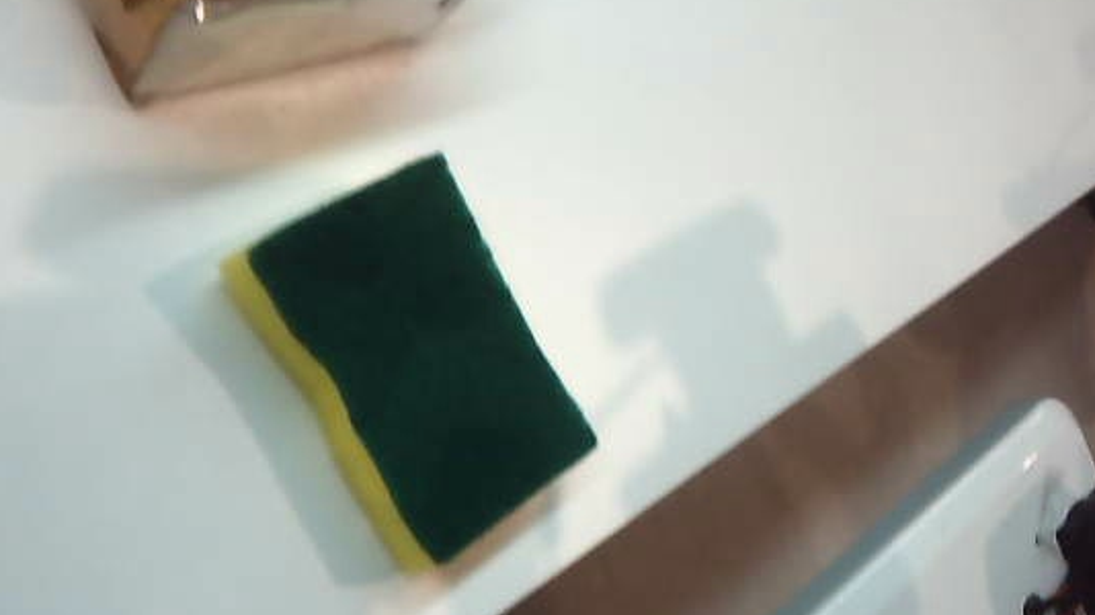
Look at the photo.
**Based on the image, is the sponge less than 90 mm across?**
Yes.

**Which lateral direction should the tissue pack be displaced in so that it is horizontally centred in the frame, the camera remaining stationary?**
Right.

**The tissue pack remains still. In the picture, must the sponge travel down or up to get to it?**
Up.

